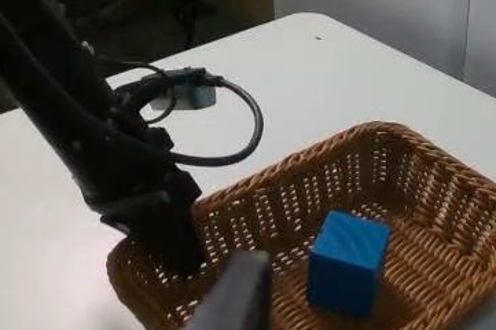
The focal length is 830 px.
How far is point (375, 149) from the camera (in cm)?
75.0
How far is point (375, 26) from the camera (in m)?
1.16
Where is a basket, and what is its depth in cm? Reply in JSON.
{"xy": [470, 208], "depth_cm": 68.7}
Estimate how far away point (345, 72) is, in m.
1.00
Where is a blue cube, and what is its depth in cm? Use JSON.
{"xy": [346, 259], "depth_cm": 60.9}
